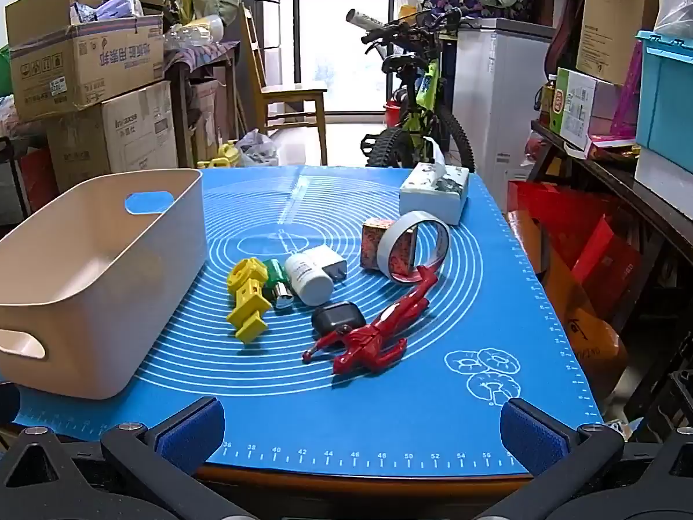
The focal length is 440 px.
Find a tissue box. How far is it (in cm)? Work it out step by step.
Position in the image: (430, 192)
Edges: (402, 185), (466, 198)
Size in the image = √((466 − 402)² + (198 − 185)²) = 65 px
True size ≈ 9.5 cm
Distance = focal length × true size / size in the image = 440 × 9.5 / 65 = 64.3 cm
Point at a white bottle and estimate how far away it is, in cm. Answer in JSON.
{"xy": [311, 283], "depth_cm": 43.7}
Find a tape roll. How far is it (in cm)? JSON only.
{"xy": [414, 218], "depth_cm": 45.1}
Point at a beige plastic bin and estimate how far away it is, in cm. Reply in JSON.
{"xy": [69, 301], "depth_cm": 25.8}
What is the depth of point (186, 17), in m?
1.576
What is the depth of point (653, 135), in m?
0.743
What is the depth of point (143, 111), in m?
1.103
